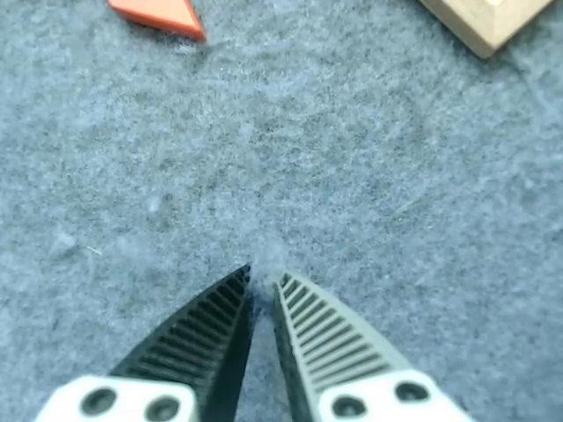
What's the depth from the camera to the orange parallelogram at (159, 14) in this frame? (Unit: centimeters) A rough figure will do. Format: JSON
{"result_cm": 13}
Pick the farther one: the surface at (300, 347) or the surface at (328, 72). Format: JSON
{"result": "surface at (328, 72)"}
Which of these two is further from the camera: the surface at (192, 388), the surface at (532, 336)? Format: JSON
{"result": "surface at (532, 336)"}
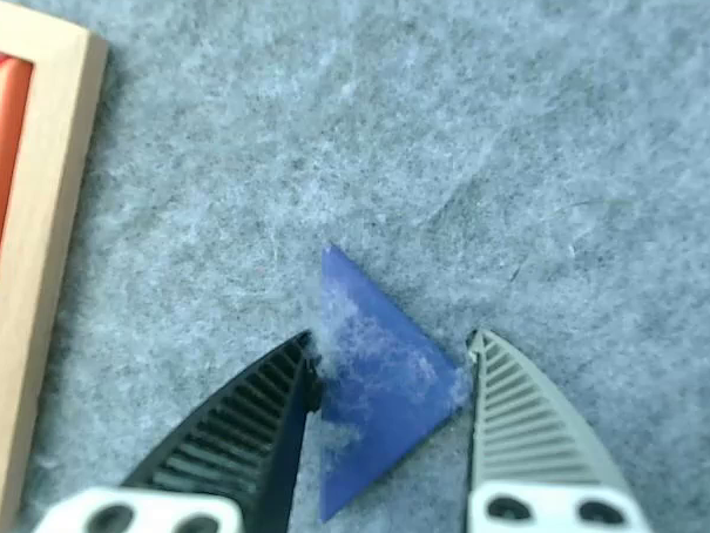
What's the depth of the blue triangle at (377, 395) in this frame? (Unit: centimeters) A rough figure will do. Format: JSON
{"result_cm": 12}
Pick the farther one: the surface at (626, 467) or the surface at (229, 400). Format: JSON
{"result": "surface at (626, 467)"}
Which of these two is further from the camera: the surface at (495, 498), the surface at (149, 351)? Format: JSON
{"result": "surface at (149, 351)"}
